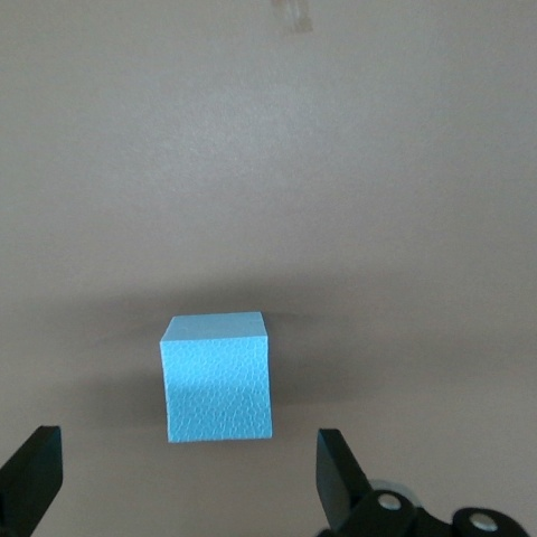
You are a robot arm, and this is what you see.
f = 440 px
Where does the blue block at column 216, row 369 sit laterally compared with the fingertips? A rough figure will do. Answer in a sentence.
The lateral shift required before the jaws line up with the blue block at column 216, row 369 is 1 centimetre to the right.

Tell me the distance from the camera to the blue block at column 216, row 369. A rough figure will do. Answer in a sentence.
The blue block at column 216, row 369 is at a depth of 21 centimetres.

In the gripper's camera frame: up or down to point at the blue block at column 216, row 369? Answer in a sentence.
To be aimed dead at the blue block at column 216, row 369, I should move in my camera view up.

